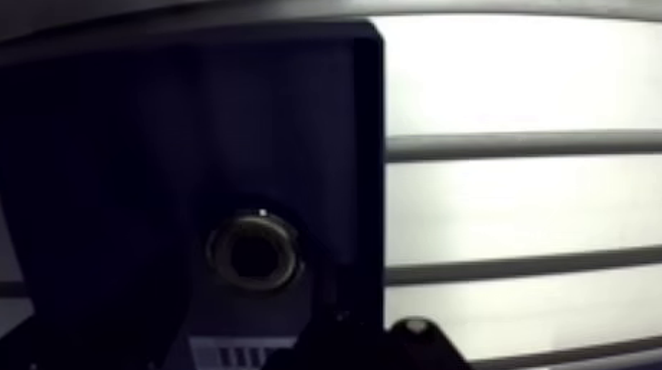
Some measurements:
Quick check: how far is the spot at pixel <524, 261> from the spot at pixel <252, 333>? I need it in cm. Leave out the unit.
11.0
Which one's nearer, the white printed label seen at <232, 357> or the spot at pixel <481, 41>?
spot at pixel <481, 41>
What is the distance between the camera and the spot at pixel <479, 189>? I need it in cm. Leave out the unit.
18.9
Distance from camera to the spot at pixel <570, 94>: does it exceed 40 cm? Reply YES or NO.
NO
Depth estimate for the spot at pixel <347, 245>, please. I need it in cm. Leave out the unit.
19.1
i need the depth for the spot at pixel <252, 333>
I need it in cm. Leave out the unit.
20.6
